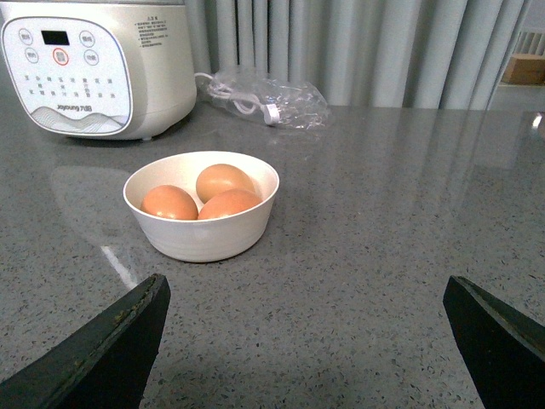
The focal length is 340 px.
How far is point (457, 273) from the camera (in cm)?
24.8
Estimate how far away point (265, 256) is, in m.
0.260
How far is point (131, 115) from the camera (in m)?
0.408
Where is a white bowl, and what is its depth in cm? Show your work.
Pixel: (215, 239)
Edge pixels: (129, 206), (271, 206)
Apparent span = 271 − 129 = 142 px
Real span ≈ 10.2 cm
Depth = focal length × real span ÷ apparent span = 340 × 10.2 ÷ 142 = 24.4 cm
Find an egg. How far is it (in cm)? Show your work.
Pixel: (167, 200)
Edge pixels: (143, 199), (195, 204)
Apparent span = √((195 − 143)² + (204 − 199)²) = 52 px
Real span ≈ 3.9 cm
Depth = focal length × real span ÷ apparent span = 340 × 3.9 ÷ 52 = 25.5 cm
